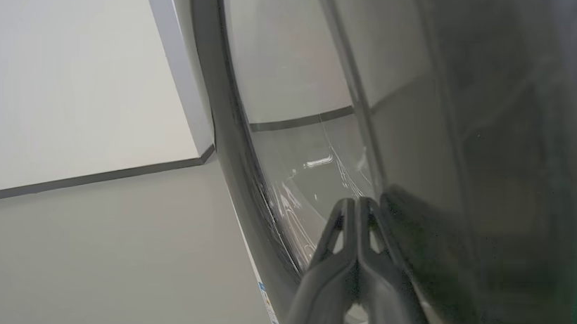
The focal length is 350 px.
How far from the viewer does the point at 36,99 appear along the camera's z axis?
56.53 inches

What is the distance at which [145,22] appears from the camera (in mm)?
1398

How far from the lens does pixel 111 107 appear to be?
1448 mm

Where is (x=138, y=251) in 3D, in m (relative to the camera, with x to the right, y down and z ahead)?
(-0.410, 0.248, 1.037)

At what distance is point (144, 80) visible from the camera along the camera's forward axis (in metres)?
1.421

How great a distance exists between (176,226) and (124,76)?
2.216ft

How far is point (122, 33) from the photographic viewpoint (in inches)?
54.37

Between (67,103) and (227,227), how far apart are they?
2.865 ft

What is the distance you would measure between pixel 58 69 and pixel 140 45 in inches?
12.08

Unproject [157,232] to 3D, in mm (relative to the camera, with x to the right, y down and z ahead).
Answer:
(-383, 210, 1107)

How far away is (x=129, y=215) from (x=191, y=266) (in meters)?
0.417

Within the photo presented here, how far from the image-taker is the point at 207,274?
87.8 cm

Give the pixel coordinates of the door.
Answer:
(493, 146)

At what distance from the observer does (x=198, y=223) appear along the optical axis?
1.108m

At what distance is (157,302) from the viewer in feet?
2.710
